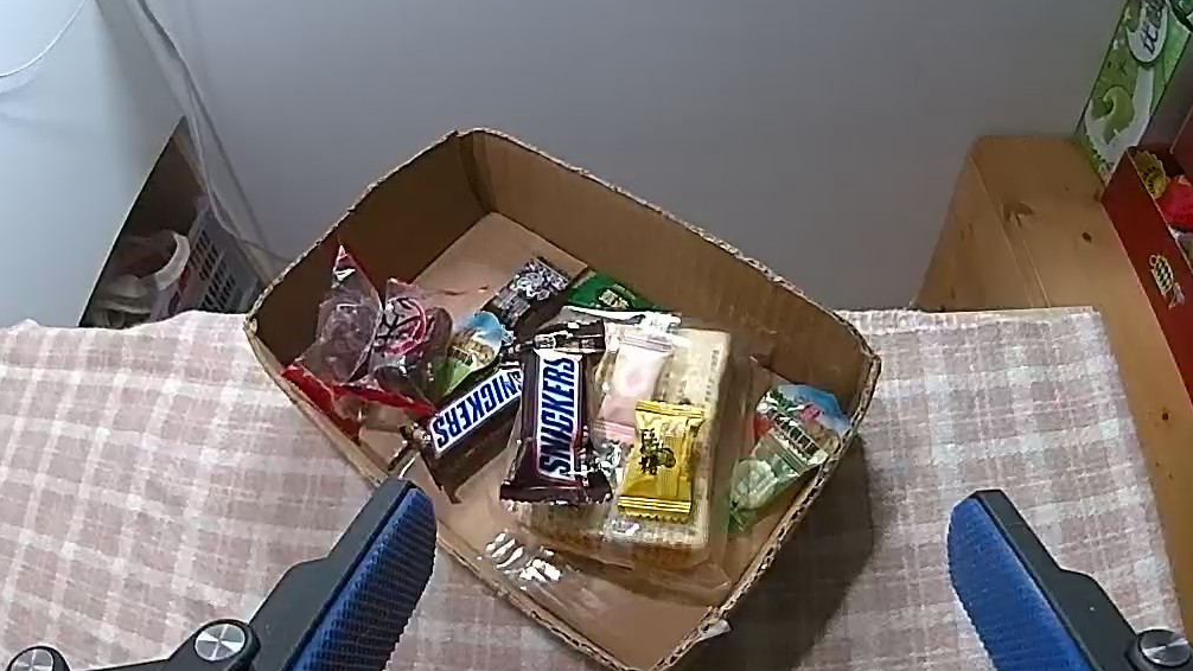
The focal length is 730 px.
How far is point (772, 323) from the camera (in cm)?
33.2
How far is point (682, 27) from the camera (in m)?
0.704
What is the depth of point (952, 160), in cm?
86.2
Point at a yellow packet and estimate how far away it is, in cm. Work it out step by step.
Pixel: (658, 475)
Edge pixels: (653, 517), (668, 404)
Size in pixels = √((668 - 653)² + (517 - 404)²) = 114 px
Actual size ≈ 4.6 cm
Distance = focal length × actual size / size in pixels = 730 × 4.6 / 114 = 29.5 cm
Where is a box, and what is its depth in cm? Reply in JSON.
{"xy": [480, 202], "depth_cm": 41.5}
